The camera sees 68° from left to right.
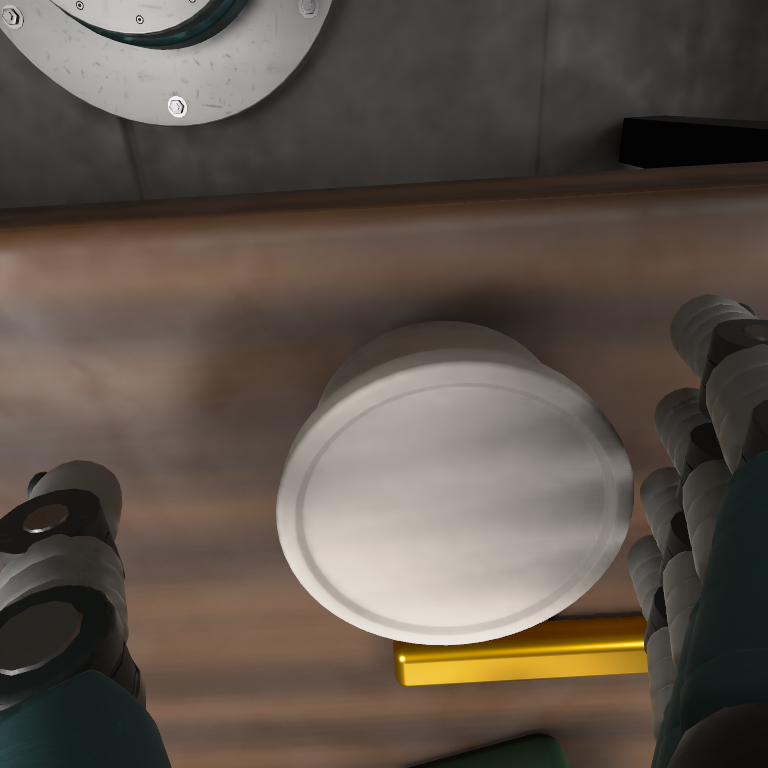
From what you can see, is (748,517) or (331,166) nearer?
(748,517)

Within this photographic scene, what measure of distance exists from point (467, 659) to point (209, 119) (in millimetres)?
771

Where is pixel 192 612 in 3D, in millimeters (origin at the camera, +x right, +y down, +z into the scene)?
(-76, 91, 225)

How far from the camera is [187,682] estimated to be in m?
0.243

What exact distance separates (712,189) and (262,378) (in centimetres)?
14.2

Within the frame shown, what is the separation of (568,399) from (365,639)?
152 mm

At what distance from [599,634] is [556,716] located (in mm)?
68

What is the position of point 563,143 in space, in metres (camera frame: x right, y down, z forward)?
(0.265, -0.355, 0.837)

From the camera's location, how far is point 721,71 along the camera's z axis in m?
0.799

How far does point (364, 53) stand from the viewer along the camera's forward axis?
779mm

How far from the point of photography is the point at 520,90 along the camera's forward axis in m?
0.804

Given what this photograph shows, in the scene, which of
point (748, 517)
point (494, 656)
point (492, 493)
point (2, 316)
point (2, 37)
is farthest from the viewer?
point (2, 37)

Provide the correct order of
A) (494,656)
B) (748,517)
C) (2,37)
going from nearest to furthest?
1. (748,517)
2. (494,656)
3. (2,37)

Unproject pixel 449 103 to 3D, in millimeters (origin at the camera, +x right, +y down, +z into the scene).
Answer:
(94, -401, 810)

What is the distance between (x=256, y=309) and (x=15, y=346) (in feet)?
0.246

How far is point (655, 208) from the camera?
0.158 m

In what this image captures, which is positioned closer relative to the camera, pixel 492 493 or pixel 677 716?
pixel 677 716

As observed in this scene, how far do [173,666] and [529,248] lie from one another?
0.218 metres

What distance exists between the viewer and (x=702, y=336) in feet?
0.370

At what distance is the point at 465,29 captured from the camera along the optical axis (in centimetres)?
76.9

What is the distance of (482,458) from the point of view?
5.60 inches

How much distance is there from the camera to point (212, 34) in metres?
0.716

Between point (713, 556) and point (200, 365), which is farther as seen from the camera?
point (200, 365)
